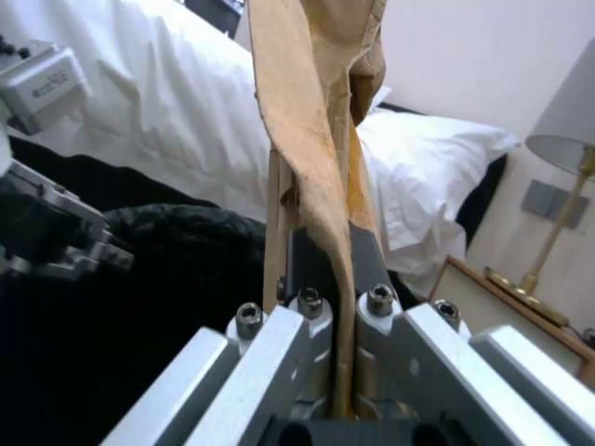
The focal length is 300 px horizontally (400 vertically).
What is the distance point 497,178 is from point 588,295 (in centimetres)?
42.4

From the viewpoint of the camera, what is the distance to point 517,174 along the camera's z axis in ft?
3.887

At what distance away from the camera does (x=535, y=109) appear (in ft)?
3.822

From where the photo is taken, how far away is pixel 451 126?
125.9 centimetres

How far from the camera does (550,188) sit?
1091mm

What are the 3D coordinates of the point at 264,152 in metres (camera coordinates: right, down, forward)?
(-0.069, -0.109, 0.615)

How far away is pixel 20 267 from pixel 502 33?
169.4 cm

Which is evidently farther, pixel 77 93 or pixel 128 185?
pixel 128 185

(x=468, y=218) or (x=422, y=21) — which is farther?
(x=422, y=21)

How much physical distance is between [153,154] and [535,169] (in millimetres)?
1315

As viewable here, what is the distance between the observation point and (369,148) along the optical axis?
846mm

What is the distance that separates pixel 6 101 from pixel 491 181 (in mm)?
1425

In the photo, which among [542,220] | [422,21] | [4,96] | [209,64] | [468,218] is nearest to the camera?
[4,96]

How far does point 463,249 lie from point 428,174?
29.6 cm

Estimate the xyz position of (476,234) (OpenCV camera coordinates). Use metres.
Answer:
(0.751, 0.033, 1.256)

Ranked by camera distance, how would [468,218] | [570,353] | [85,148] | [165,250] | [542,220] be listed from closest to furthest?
1. [165,250]
2. [85,148]
3. [570,353]
4. [542,220]
5. [468,218]

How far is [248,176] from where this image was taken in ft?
1.992

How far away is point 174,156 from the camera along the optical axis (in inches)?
20.92

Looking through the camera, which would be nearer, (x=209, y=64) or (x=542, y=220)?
(x=209, y=64)

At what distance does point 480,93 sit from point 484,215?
0.431 metres

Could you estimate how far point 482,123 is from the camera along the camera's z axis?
131.7 centimetres

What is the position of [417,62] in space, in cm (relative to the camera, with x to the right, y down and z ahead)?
(66.1, -67.1, 165.8)

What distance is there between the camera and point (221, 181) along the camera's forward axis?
0.586 metres
